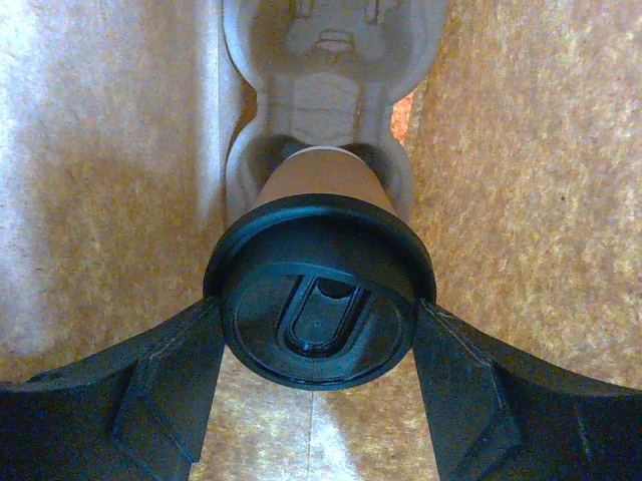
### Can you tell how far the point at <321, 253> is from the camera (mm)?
I'd estimate 119 mm.

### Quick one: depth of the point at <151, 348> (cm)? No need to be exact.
It's 9 cm away.

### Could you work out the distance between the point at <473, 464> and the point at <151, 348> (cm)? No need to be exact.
Roughly 7 cm.

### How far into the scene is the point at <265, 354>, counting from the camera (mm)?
145 mm or so.

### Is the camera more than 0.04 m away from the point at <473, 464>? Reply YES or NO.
YES

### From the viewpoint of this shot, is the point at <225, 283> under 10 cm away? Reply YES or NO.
NO

